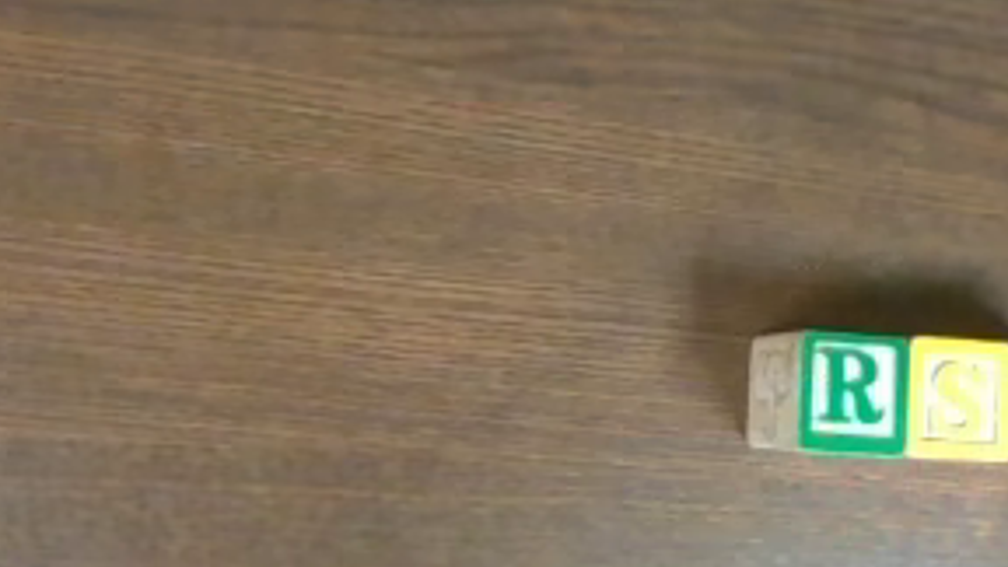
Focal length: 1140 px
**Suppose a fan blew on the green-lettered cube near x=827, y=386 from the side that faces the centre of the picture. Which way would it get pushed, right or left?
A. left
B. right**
B

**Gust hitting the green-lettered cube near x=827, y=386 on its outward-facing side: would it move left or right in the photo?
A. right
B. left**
B

